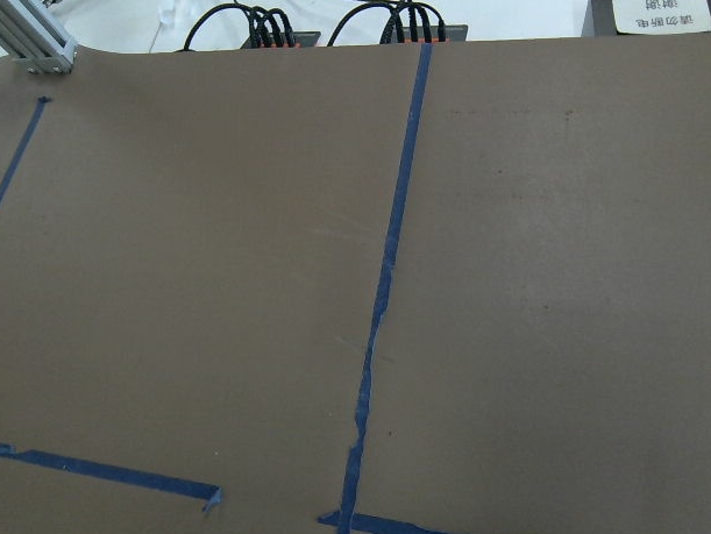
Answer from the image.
**Need to know if the point at (x=170, y=196) is further from the camera than the point at (x=87, y=461). Write 1 for yes and 0 for no.**
1

**If you measured straight from the point at (x=598, y=455) to the point at (x=182, y=374) with a ruler, what would you get?**
approx. 29.8 centimeters

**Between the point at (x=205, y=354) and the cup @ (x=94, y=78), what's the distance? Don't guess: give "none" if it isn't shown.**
none

